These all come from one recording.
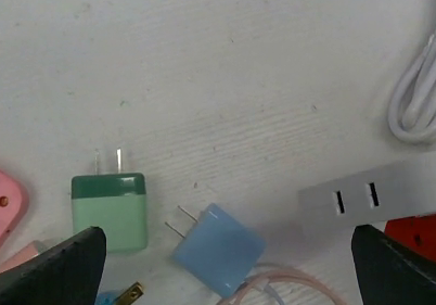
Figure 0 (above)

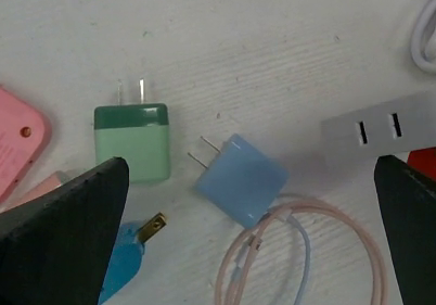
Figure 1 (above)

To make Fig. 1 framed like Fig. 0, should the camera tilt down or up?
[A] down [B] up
B
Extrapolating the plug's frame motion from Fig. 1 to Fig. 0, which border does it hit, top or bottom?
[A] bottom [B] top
A
